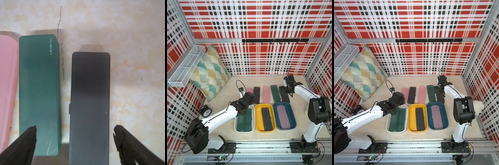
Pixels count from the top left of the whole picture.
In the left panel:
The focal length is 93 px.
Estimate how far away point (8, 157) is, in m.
0.061
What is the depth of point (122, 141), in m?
0.083
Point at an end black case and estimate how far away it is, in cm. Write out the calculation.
Pixel: (90, 91)
Edges: (69, 108), (109, 108)
Apparent size = 109 - 69 = 40 px
True size ~ 7.0 cm
Distance = focal length * true size / apparent size = 93 * 7.0 / 40 = 16.3 cm
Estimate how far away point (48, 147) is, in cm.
16.1
